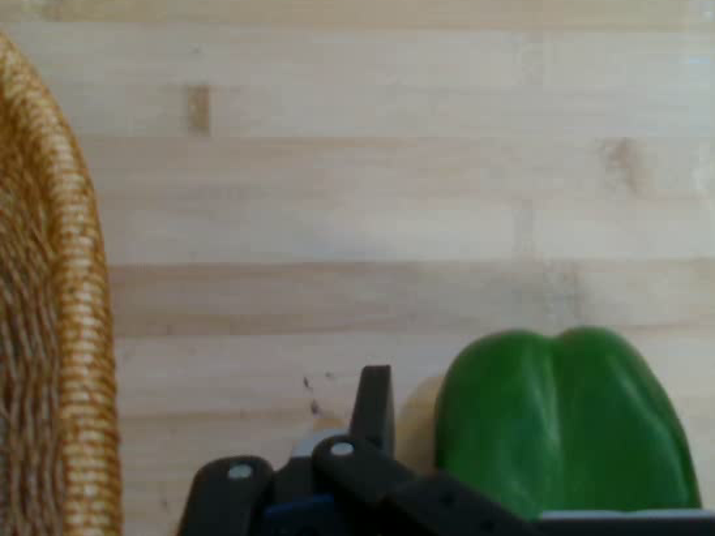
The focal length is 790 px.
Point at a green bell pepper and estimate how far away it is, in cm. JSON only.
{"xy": [561, 428], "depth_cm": 19.1}
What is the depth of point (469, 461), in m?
0.19
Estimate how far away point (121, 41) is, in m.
0.30
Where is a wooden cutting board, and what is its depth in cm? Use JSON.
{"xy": [457, 174], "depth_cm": 28.8}
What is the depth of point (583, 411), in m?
0.19
